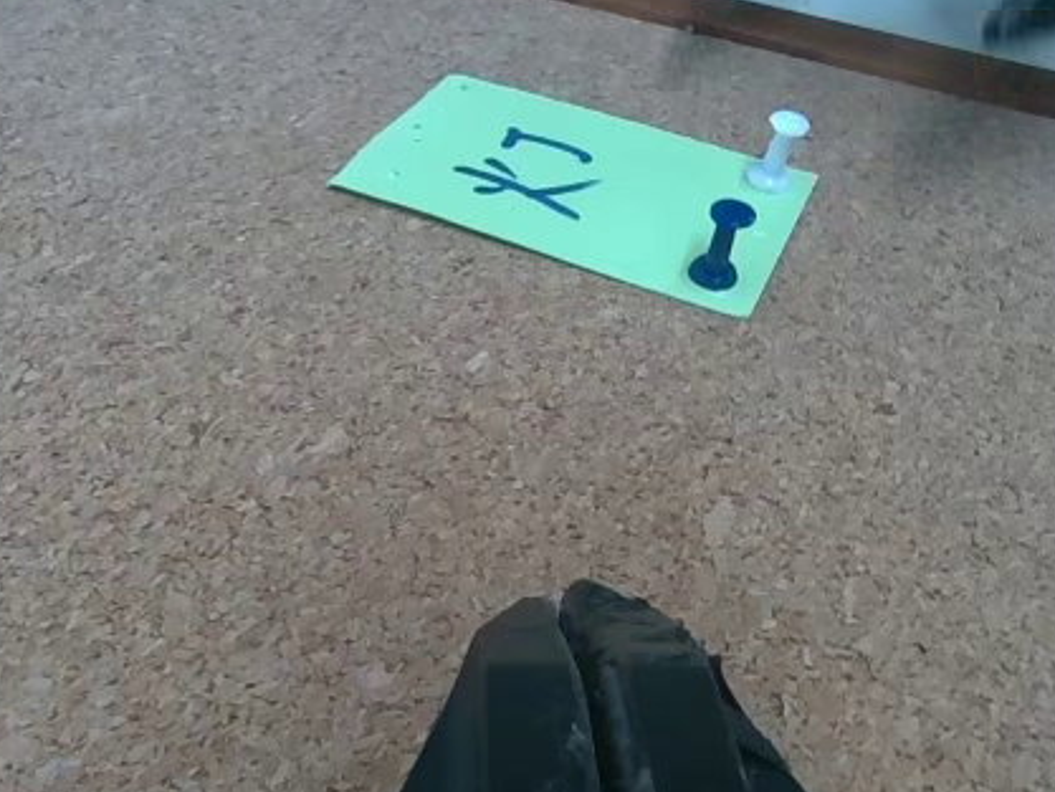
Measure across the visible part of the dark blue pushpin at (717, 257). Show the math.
Physical span ≈ 1.4 cm
Endpoints: (707, 289), (736, 200)
Span in the image = sqrt((736 - 707)^2 + (289 - 200)^2) = 94 px
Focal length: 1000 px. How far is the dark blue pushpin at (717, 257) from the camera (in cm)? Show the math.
Distance = focal length * physical span / span in the image = 1000 * 1.4 / 94 = 14.9 cm
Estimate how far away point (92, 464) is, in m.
0.119
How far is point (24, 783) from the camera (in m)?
0.093
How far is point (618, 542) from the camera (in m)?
0.117
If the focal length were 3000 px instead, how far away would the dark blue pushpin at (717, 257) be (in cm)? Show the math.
Distance = focal length * physical span / span in the image = 3000 * 1.4 / 94 = 44.7 cm
